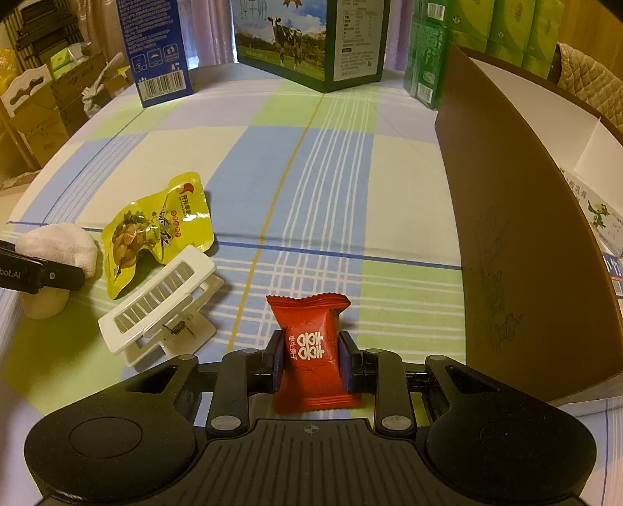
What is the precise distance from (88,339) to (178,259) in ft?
0.326

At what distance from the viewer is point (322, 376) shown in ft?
0.414

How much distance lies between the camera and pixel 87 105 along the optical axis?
64.8 centimetres

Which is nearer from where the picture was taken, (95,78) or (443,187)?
(443,187)

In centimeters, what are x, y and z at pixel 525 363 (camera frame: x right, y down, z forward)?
(9.0, 4.0, 9.2)

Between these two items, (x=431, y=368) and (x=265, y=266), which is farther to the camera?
(x=265, y=266)

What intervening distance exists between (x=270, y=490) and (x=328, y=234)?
19.1 centimetres

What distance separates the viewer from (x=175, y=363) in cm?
8.2

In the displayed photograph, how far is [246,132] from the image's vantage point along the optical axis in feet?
0.990

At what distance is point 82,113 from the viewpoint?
0.670 meters

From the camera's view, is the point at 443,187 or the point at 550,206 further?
the point at 443,187

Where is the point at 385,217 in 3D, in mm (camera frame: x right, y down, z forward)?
(61, -41, 228)

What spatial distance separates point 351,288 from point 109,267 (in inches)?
7.47

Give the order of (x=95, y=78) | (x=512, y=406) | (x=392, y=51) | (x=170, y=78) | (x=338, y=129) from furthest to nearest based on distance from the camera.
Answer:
(x=95, y=78), (x=392, y=51), (x=170, y=78), (x=338, y=129), (x=512, y=406)

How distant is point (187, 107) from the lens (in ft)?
1.154

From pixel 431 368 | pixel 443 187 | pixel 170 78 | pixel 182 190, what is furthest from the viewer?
pixel 170 78

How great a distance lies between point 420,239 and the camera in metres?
0.216

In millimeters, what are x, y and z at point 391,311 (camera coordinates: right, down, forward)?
(53, 28, 183)

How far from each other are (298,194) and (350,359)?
0.170 m

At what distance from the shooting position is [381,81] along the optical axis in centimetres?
40.0

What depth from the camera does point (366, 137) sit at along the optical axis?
0.293m

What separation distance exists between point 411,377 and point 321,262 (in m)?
0.127

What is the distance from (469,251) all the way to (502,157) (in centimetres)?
7.4
